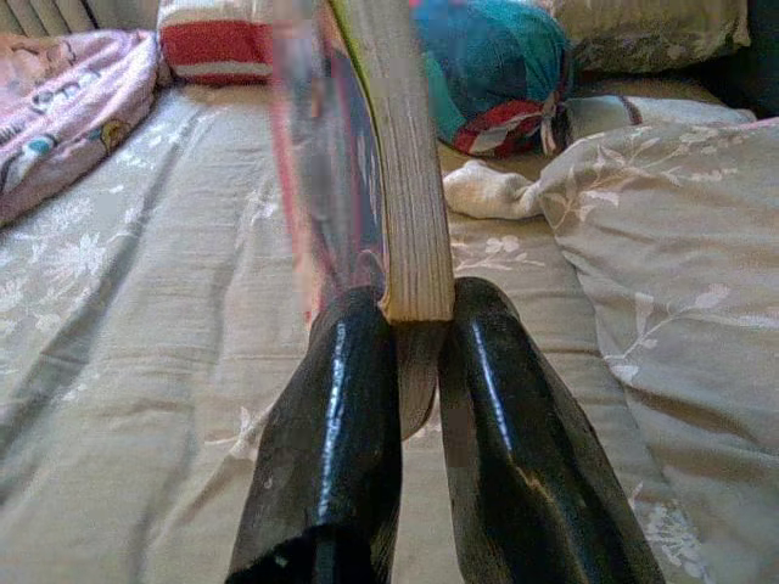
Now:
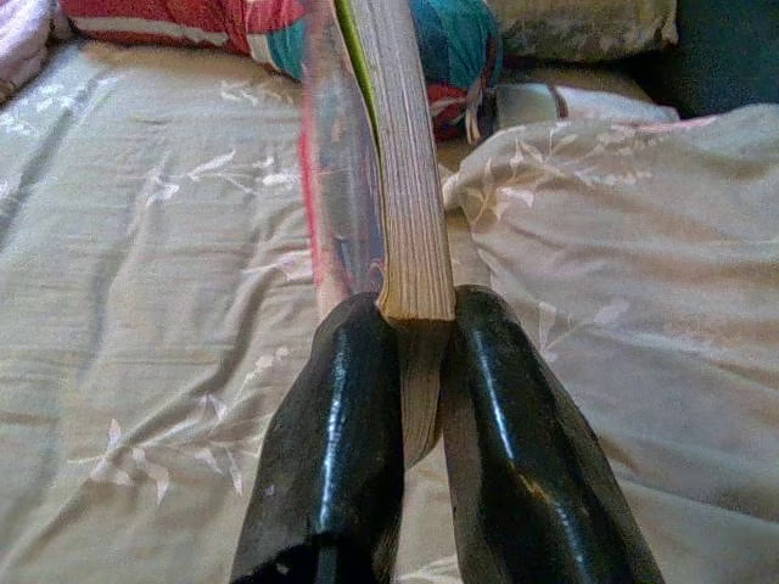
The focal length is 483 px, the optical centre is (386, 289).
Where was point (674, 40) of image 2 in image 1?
[747, 44]
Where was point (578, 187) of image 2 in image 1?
[665, 186]
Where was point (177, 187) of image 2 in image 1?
[275, 206]
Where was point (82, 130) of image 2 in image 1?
[189, 161]
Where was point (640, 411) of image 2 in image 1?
[752, 387]
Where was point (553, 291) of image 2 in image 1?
[648, 282]
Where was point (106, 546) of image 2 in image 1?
hidden
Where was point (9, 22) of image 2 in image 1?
[125, 74]
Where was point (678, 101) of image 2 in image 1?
[754, 103]
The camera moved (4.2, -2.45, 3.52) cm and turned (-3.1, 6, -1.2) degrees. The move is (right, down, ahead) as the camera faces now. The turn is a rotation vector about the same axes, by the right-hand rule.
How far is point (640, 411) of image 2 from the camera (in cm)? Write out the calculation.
In image 1: (752, 387)
Lens distortion: small
With the camera's turn undone = (752, 387) rotated by (3.1, -6, 1.2) degrees = (673, 361)
Shift in y = 361 − 411 = -50 px
Pixels from centre = 361 − 289 = 72 px
Depth = (focal length × move down − pixels from centre × move ahead) ÷ shift = (483 × (-2.45) − 72 × 3.52) ÷ (-50) = (-1183.35 − 253.44) ÷ (-50) = -1436.79 ÷ (-50) = 28.7 cm
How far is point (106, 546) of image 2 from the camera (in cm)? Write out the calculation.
In image 1: hidden, so can't triangulate
Estimated depth ≈ 31.4 cm
